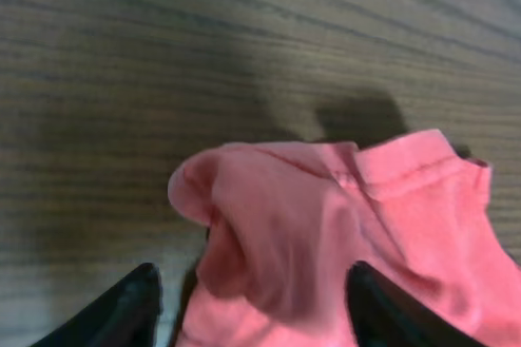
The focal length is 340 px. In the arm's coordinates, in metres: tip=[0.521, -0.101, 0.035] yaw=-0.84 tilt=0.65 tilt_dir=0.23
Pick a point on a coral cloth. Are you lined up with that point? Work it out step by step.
Coral cloth: pixel (309, 207)
Going straight down, the gripper lands at: (224, 261)
Gap right in the image ≈ 0.030 m
Gap up in the image ≈ 0.019 m
Image right, in the arm's axes = (cos(yaw), sin(yaw)) = (cos(-0.84), sin(-0.84)) = (0.667, -0.745)
Image up, in the arm's axes = (-sin(yaw), cos(yaw)) = (0.745, 0.667)
Move = gap right × image right + gap up × image up = 0.030 × (0.667, -0.745) + 0.019 × (0.745, 0.667) = (0.034, -0.010) m
New position = tip + move = (0.521, -0.101) + (0.034, -0.010) = (0.555, -0.111) m
Distance to move = √(0.034² + (-0.010)²) = 0.035 m
Lined up (within 0.02 m)? 0.035 ≥ 0.02, so no
